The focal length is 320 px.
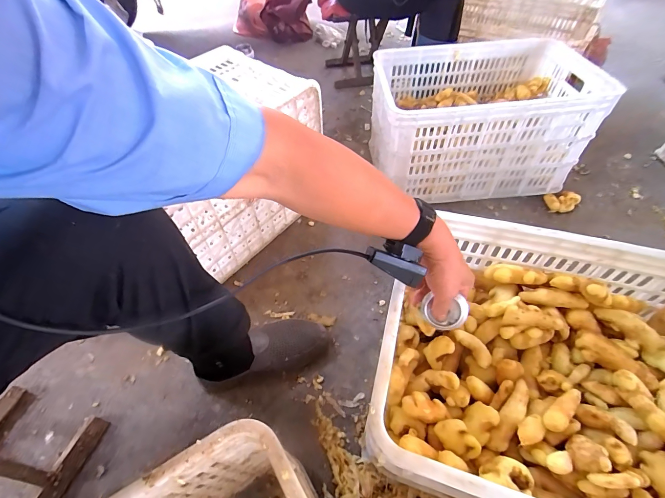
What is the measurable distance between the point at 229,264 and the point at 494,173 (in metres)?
0.739

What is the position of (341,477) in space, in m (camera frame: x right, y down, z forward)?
(0.015, 0.371, 0.521)

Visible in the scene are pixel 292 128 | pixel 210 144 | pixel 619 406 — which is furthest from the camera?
pixel 619 406

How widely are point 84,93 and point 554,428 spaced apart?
54.7 cm

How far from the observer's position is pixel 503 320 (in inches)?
18.98

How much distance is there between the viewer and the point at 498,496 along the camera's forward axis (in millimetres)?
283

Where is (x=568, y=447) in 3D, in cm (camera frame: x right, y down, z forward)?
(28.4, 23.9, 38.5)

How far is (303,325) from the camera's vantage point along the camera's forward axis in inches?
25.61

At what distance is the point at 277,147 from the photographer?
266mm

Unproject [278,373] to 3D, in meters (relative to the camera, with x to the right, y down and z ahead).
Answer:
(-0.107, 0.248, 0.639)

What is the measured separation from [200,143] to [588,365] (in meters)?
0.575

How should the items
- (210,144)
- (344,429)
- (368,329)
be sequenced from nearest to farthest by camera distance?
(210,144) < (344,429) < (368,329)

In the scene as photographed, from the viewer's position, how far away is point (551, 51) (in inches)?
36.70

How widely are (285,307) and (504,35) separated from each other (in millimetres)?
1025

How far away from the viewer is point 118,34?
0.579ft

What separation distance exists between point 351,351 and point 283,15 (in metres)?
1.721

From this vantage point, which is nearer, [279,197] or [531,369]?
[279,197]

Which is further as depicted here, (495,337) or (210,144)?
(495,337)

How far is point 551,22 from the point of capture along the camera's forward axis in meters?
1.190

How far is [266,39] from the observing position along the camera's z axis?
175.1 centimetres

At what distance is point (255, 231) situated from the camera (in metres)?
0.775

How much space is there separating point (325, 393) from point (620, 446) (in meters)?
0.426

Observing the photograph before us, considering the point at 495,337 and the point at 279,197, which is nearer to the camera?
the point at 279,197
